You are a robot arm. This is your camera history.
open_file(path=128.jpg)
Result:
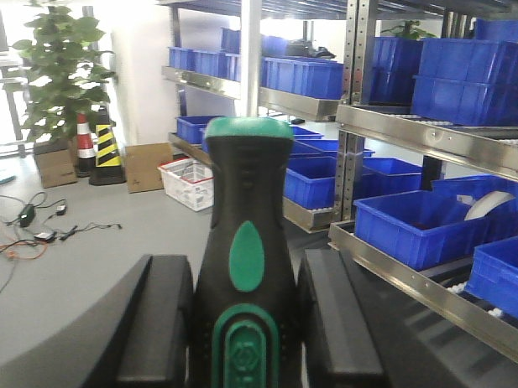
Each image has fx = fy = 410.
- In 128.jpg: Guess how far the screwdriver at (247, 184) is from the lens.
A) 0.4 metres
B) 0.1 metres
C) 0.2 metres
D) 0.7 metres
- B)
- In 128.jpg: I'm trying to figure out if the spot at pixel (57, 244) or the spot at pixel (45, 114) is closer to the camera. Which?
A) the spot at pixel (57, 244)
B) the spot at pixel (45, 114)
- A)
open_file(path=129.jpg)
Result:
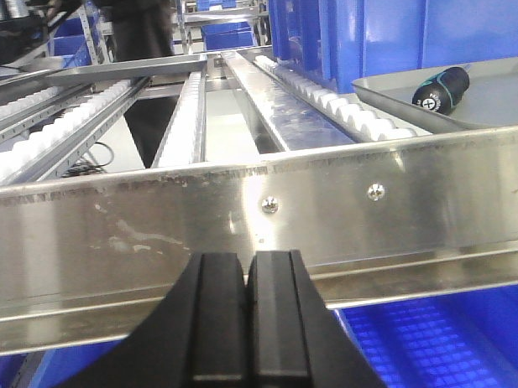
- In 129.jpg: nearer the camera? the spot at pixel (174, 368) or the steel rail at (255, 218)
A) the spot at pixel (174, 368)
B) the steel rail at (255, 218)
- A)
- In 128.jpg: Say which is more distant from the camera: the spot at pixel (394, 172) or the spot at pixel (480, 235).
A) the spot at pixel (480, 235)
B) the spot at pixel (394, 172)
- B)
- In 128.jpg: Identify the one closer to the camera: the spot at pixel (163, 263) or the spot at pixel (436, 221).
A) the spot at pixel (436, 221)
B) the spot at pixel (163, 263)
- B)
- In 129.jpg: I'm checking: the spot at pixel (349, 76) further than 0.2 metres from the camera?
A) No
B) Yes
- B)
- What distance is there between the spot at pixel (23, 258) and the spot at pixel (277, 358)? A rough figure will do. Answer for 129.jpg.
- 0.2 metres
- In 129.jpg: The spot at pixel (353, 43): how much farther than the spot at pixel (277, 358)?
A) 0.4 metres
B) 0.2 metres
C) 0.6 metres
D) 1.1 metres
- A)
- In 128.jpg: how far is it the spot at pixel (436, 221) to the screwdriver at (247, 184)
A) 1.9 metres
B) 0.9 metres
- A)
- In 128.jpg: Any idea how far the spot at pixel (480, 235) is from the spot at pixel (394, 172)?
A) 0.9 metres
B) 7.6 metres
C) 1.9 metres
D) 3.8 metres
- A)
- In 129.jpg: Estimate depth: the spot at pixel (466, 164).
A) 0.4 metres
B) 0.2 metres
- B)
